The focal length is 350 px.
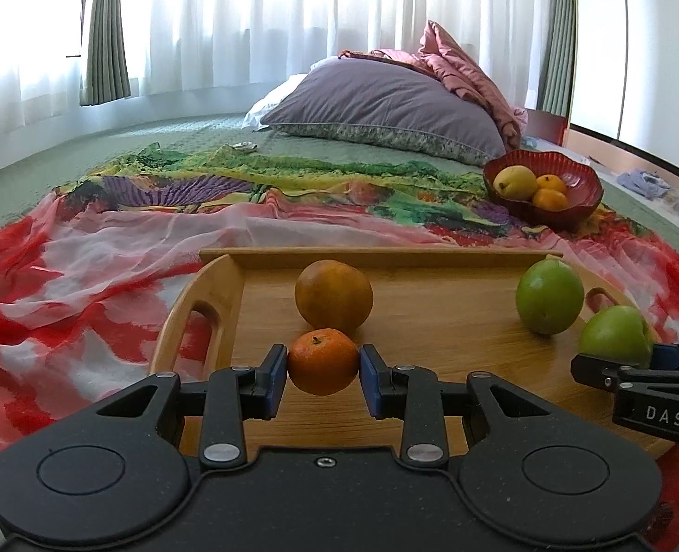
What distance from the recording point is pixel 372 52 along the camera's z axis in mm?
1116

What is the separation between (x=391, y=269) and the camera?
0.306 m

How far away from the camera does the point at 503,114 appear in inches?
33.24

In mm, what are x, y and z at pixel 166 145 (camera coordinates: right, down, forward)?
(-455, -345, 789)

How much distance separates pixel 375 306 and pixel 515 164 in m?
0.484

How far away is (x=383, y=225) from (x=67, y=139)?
1.527 m

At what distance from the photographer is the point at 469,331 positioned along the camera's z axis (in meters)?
0.242

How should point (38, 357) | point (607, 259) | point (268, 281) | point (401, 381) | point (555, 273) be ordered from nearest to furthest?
1. point (401, 381)
2. point (38, 357)
3. point (555, 273)
4. point (268, 281)
5. point (607, 259)

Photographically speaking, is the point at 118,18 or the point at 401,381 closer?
the point at 401,381

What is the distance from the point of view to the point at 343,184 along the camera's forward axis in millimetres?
468

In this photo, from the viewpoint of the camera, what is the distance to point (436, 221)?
1.394ft

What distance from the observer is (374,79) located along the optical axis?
83.8 cm

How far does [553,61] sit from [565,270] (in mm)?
1722

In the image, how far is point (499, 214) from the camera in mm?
448

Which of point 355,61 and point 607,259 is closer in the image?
point 607,259

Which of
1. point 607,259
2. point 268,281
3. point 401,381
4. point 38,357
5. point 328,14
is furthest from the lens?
point 328,14

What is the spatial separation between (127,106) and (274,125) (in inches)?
40.78

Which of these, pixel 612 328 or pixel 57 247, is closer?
pixel 612 328

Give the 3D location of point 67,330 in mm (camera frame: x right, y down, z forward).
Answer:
(-201, 42, 196)

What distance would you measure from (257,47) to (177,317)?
150.1 cm

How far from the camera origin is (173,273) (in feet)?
0.922

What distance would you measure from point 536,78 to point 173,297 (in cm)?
185.6

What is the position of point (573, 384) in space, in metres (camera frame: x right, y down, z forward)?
(0.166, 0.077, 0.195)
